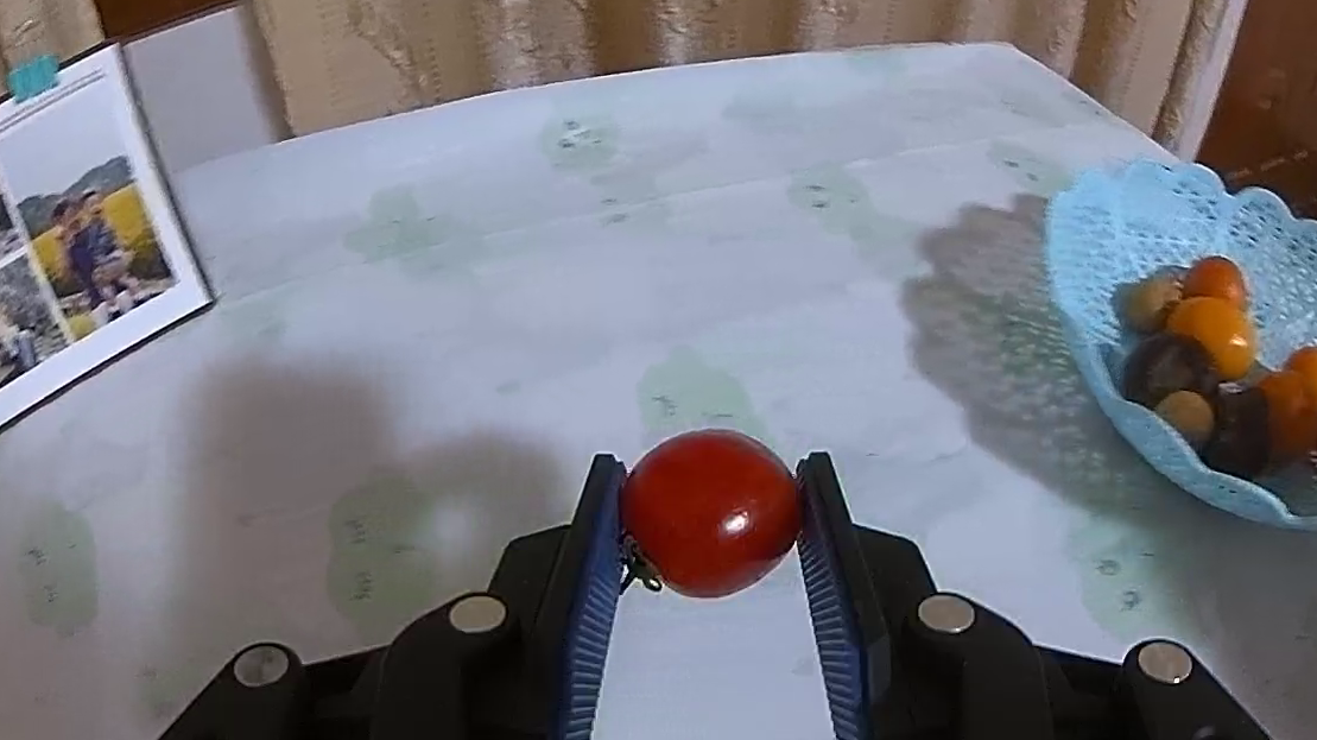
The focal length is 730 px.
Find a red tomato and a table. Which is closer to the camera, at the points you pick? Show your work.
Red tomato: at (710, 512), depth ≈ 10.8 cm
Table: at (482, 278), depth ≈ 32.8 cm
Comparison: 10.8 < 32.8
Closer: red tomato
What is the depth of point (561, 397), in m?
0.277
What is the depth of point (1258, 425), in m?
0.214
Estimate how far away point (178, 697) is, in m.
0.166
